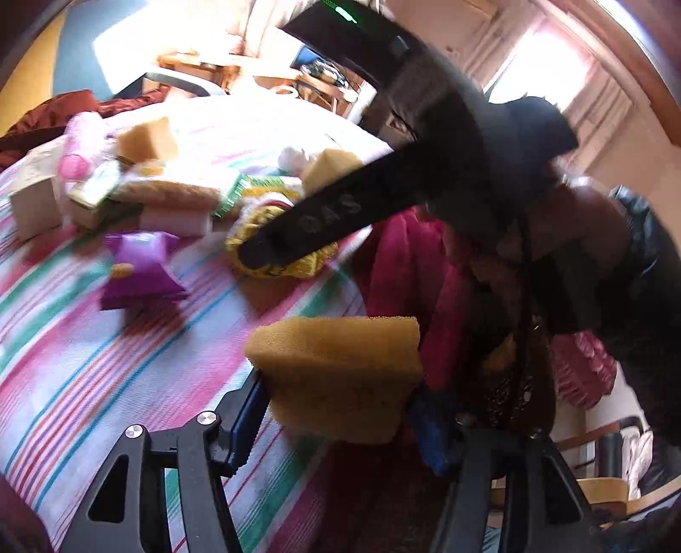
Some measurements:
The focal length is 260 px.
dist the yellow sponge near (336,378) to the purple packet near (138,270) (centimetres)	15.0
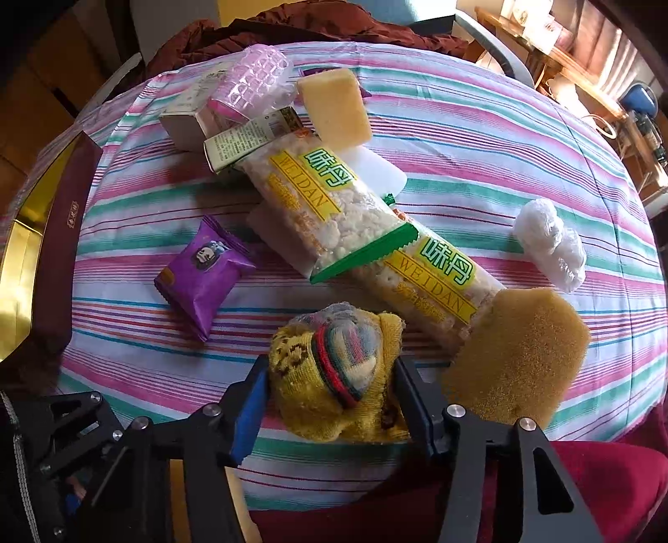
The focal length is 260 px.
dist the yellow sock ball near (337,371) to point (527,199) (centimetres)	21.9
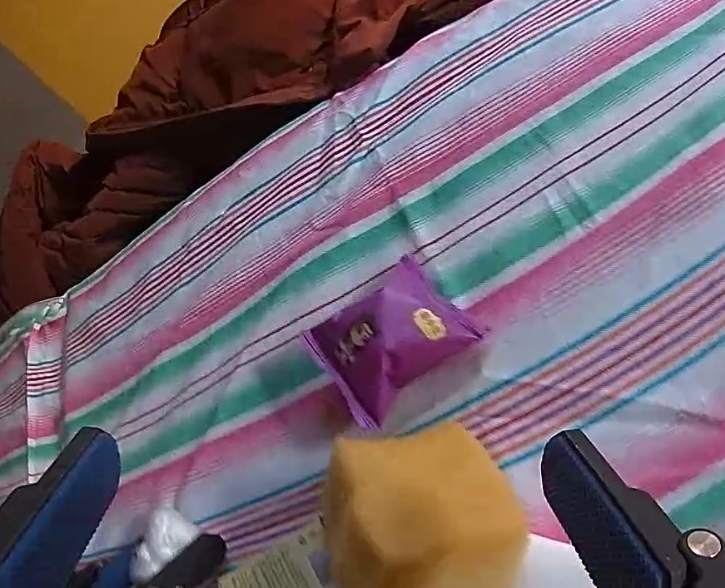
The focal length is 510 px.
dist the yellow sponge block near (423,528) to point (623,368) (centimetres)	10.2
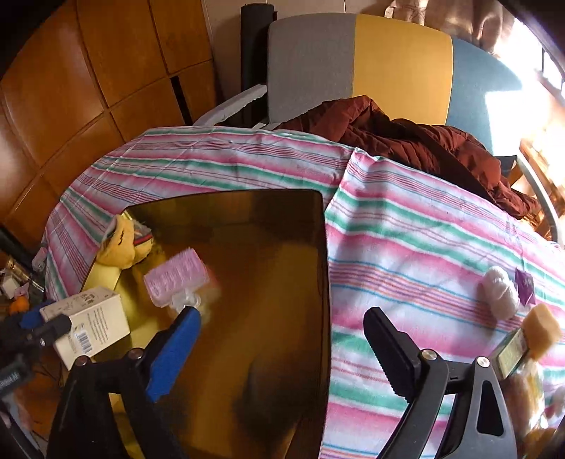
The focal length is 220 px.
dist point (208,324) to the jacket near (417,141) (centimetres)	50.4
